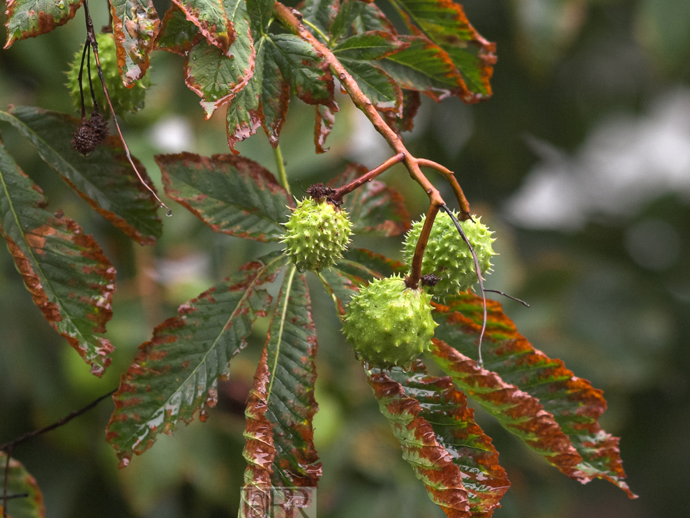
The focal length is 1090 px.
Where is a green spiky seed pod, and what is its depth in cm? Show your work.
Pixel: (388, 322)
Edge pixels: (343, 331), (432, 313)
Apparent size = √((432 - 343)² + (331 - 313)²) = 91 px
Actual size ≈ 4.7 cm
Distance = focal length · actual size / apparent size = 1090 · 4.7 / 91 = 56.3 cm
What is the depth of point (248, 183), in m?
0.645
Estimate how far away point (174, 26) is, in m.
0.552
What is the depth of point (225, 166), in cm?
64.5
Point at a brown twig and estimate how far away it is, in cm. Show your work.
Pixel: (110, 103)
Edge pixels: (84, 0), (168, 216)
Apparent size = √((168 - 84)² + (216 - 0)²) = 232 px
Actual size ≈ 12.4 cm
Distance = focal length · actual size / apparent size = 1090 · 12.4 / 232 = 58.3 cm
